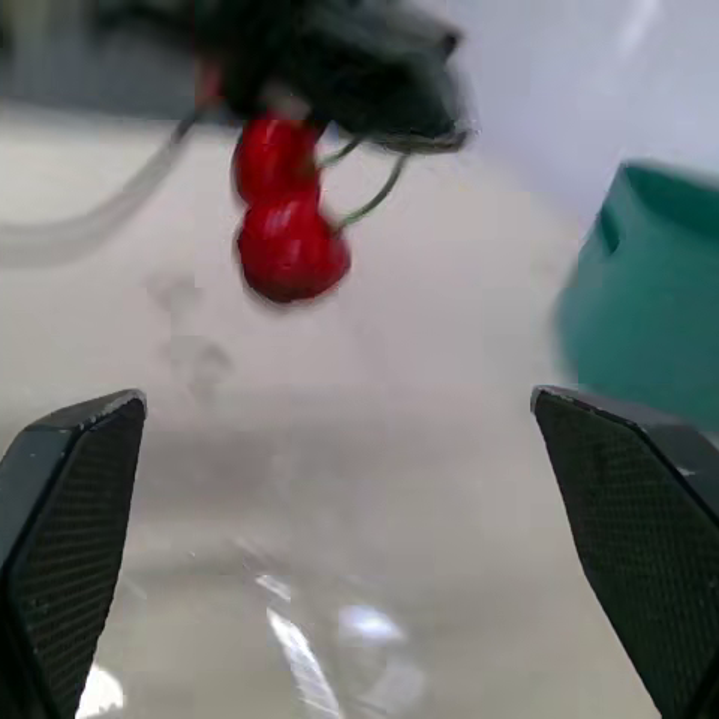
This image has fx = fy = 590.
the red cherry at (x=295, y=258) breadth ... 2.9cm
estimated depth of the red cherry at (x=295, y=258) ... 16.2cm
